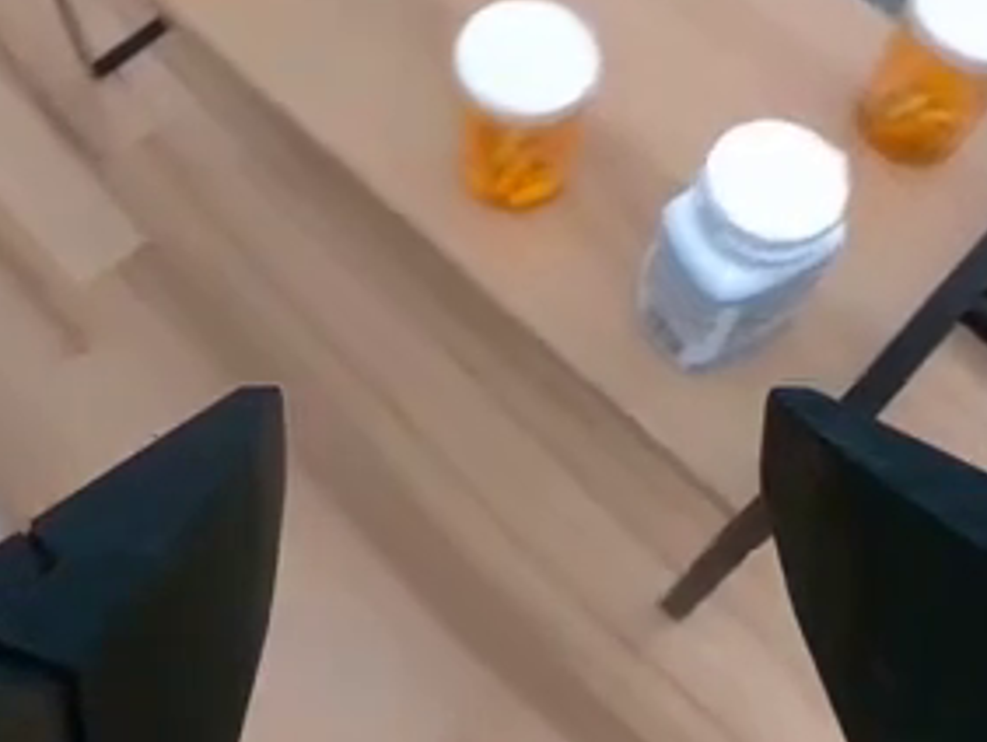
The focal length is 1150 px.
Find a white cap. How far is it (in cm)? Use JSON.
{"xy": [526, 54], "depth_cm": 35.6}
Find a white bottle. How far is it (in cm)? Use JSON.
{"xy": [743, 250], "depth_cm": 31.4}
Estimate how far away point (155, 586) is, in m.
0.069
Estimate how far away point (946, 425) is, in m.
0.514
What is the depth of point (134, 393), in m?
0.530
